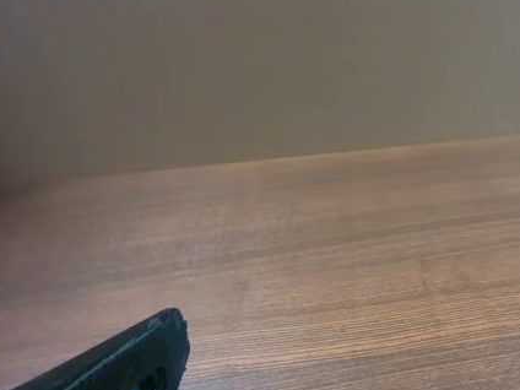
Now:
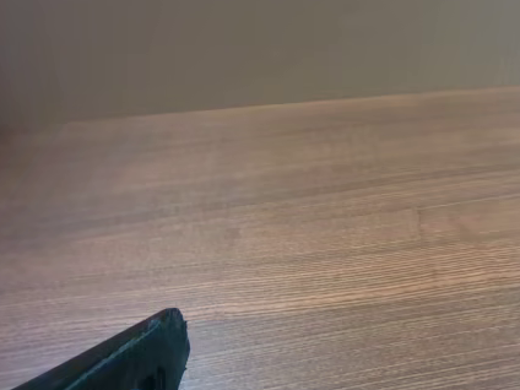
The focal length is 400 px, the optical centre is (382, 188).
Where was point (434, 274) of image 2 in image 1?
[437, 323]
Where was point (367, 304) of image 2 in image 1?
[372, 355]
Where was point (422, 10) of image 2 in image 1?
[420, 69]
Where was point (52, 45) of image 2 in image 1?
[77, 108]
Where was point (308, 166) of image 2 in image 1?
[314, 217]
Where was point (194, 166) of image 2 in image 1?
[206, 219]
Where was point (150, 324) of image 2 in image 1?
on the gripper
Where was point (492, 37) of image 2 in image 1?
[487, 91]
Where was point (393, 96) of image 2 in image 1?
[395, 147]
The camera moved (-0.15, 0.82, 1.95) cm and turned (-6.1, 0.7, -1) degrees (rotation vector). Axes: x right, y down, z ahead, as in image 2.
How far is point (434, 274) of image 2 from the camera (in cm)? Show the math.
In image 1: (437, 323)
Lens distortion: small
Corrected for the turn = (437, 323) rotated by (6.1, -0.7, 1) degrees = (429, 278)
Disparity in x = 429 − 434 = -5 px, too small to triangulate
Depth ≈ 30.9 cm
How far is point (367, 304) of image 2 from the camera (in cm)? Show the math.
In image 1: (372, 355)
Lens distortion: small
Corrected for the turn = (372, 355) rotated by (6.1, -0.7, 1) degrees = (365, 307)
Disparity in y = 307 − 304 = 3 px, too small to triangulate
Depth ≈ 28.8 cm
